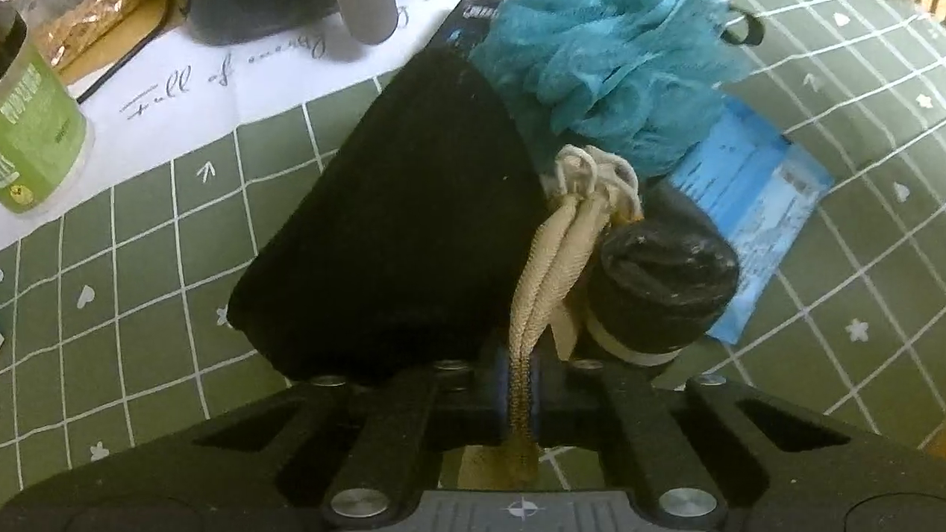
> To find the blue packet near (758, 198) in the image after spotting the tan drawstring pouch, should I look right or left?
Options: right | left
right
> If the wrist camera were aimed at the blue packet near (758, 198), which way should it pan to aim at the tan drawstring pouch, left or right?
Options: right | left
left
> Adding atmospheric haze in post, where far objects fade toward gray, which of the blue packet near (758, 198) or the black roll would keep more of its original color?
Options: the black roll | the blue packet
the black roll
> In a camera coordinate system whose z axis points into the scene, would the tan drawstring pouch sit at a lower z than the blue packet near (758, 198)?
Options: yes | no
yes
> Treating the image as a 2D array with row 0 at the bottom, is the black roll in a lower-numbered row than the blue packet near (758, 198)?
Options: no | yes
yes
